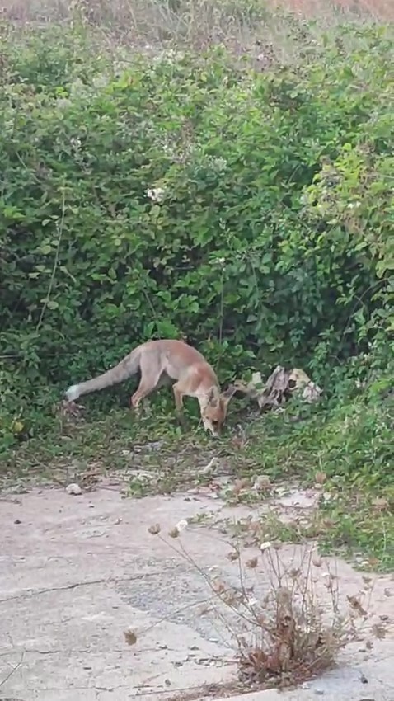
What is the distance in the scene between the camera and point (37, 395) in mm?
8438

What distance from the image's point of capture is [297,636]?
14.5ft

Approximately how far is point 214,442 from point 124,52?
5.32 meters

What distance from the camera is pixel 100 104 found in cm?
954

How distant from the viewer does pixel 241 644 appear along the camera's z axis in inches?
180

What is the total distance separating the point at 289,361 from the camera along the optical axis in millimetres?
8727

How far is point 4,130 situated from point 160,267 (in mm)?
1456

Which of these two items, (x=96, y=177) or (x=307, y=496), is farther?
(x=96, y=177)

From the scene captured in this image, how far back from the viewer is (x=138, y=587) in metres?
5.68

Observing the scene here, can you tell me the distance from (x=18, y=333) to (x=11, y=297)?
294 mm

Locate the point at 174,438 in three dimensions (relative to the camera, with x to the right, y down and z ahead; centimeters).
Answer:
(-14, 55, 798)

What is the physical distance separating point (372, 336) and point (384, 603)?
321 cm

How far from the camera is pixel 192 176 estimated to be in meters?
8.95

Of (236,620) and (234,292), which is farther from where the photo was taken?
(234,292)

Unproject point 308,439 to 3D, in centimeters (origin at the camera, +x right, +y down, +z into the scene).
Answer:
(67, 53, 763)

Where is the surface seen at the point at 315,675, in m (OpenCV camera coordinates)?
(0.41, 1.14, 4.43)

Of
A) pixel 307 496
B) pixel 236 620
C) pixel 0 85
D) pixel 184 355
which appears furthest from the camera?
pixel 0 85

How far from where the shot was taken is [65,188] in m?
8.73

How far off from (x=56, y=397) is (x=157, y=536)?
226 cm

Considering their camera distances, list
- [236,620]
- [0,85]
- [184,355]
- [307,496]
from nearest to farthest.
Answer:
[236,620] < [307,496] < [184,355] < [0,85]

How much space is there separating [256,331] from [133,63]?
3.22 metres

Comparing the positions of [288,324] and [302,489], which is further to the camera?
[288,324]

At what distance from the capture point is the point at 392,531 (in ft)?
20.2
